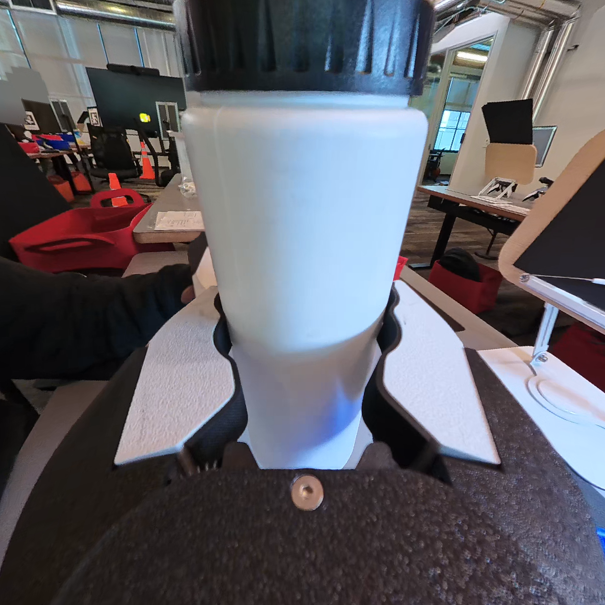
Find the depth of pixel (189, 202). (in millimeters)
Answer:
It's roughly 1102 millimeters from the lens.
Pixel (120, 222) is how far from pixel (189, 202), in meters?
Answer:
My estimate is 0.279 meters.
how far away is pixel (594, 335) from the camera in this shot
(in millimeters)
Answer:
Close to 1272 millimeters.
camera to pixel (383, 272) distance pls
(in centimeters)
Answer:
8.7 centimeters or so.
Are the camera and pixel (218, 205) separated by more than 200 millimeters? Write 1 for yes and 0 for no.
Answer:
0
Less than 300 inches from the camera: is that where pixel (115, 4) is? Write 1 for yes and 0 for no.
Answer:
1
